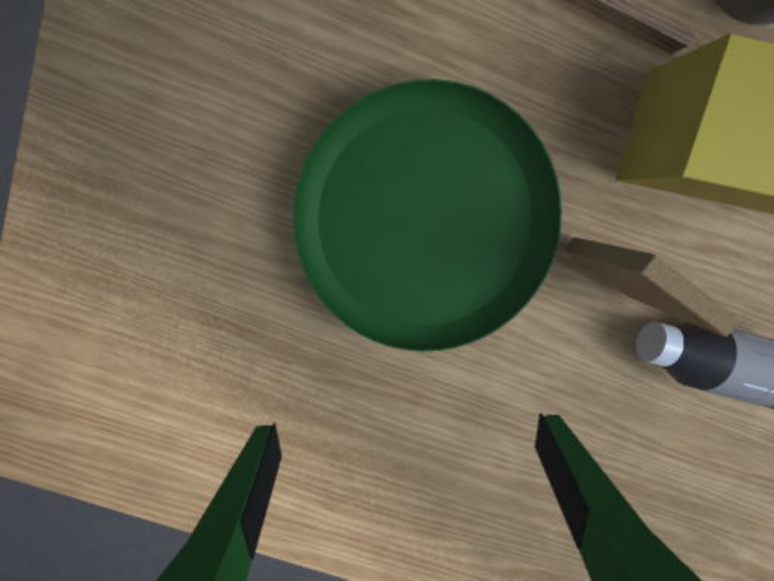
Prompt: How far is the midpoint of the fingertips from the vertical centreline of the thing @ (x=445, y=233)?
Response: 6.2 cm.

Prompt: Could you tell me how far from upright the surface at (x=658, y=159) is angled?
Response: 0°.

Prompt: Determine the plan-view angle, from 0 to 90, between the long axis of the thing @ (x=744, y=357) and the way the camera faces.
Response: 71°.

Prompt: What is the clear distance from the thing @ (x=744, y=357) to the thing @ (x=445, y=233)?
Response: 9.1 cm.

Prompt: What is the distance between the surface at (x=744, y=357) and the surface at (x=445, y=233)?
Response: 22.0 cm.

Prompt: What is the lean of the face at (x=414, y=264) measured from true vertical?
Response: 90°.

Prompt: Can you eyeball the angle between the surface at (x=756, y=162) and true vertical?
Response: 90°.

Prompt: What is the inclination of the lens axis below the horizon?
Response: 77°.

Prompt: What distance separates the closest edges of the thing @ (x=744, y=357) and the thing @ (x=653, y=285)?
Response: 1.7 cm.

